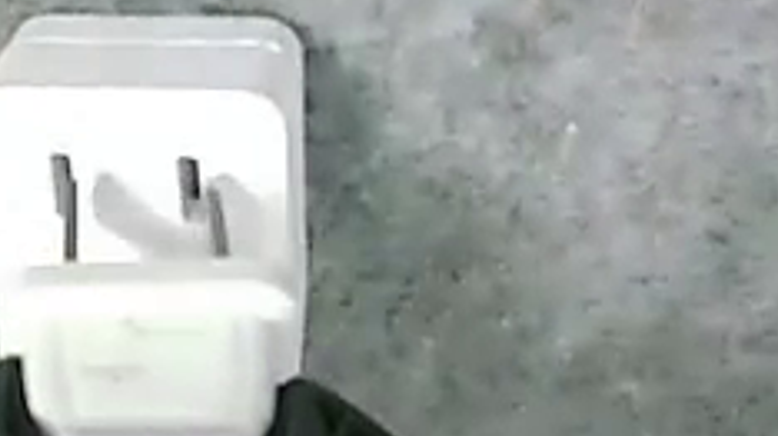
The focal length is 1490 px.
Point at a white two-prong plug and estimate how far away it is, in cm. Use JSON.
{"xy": [134, 144], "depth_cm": 13.0}
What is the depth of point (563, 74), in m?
0.15
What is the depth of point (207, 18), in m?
0.15
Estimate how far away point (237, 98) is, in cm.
12.9
